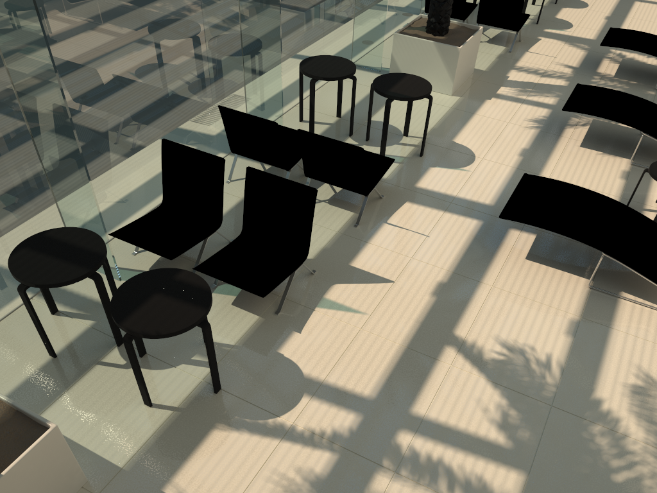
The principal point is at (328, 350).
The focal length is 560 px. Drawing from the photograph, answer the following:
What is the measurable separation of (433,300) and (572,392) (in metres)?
1.42

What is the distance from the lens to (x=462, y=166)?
6.72m

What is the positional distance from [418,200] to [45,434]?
4.50 metres

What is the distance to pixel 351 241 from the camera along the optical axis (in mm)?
5632

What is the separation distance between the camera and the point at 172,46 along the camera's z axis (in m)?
5.27

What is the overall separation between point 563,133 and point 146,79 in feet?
17.3

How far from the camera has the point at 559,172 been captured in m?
6.71

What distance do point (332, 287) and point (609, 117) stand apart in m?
4.30

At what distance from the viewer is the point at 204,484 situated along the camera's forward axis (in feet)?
12.3

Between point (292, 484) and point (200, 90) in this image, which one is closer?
point (292, 484)

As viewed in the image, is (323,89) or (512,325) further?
(323,89)

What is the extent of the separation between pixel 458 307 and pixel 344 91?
458cm

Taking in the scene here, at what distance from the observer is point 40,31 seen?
11.7 feet

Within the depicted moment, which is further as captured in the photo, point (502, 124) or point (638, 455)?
point (502, 124)

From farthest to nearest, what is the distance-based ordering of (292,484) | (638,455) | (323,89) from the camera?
(323,89) > (638,455) > (292,484)

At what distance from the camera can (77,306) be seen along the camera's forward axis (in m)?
4.86

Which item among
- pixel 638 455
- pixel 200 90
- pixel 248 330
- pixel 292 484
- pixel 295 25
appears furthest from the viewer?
pixel 295 25

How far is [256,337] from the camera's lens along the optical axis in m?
4.69

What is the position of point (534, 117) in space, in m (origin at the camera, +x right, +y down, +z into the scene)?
(2.83, -3.21, 7.70)

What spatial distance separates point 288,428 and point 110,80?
3.35m

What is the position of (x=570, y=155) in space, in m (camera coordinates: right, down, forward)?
(3.03, -2.44, 7.00)

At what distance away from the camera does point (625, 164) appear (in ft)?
22.6

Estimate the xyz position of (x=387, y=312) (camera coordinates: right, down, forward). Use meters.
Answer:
(0.53, -0.34, 4.96)
